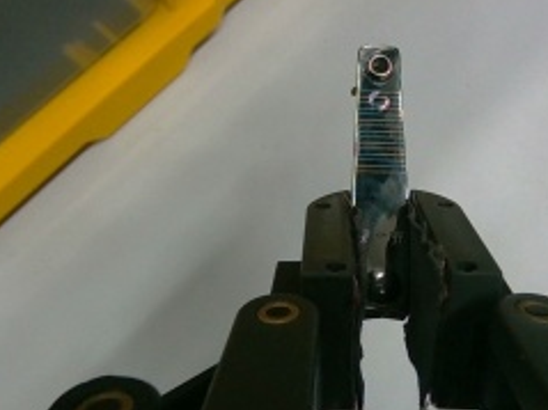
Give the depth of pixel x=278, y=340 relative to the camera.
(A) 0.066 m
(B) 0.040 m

(A)

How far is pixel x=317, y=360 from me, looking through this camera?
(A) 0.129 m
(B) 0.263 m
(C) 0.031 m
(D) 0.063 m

(D)

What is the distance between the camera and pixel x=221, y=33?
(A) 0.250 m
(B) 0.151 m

(A)

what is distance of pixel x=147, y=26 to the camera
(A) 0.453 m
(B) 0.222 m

(B)

